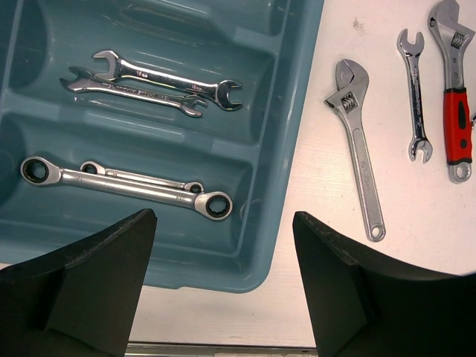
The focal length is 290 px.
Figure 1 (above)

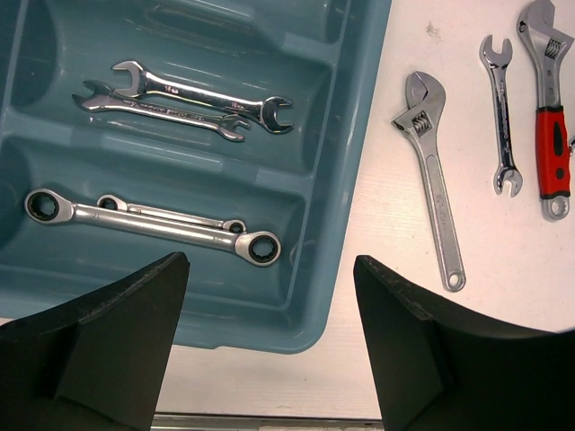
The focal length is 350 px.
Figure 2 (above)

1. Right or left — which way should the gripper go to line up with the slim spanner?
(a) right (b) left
a
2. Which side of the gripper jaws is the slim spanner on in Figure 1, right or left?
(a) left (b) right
b
